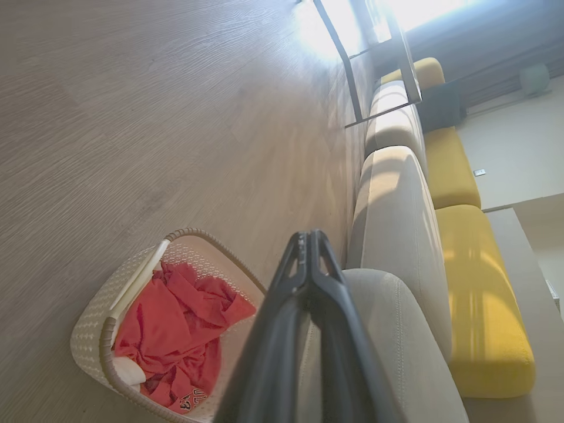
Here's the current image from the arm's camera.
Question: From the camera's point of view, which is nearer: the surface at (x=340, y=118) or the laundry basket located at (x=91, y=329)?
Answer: Closer: the laundry basket located at (x=91, y=329)

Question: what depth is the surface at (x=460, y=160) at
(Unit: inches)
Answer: About 87.5 in from the camera.

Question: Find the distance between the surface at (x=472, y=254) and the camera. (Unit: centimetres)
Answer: 153.4 cm, roughly.

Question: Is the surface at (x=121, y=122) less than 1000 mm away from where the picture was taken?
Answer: Yes.

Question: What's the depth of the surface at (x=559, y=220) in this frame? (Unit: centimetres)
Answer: Estimated at 218.0 cm.

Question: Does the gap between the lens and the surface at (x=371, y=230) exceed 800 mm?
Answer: Yes.

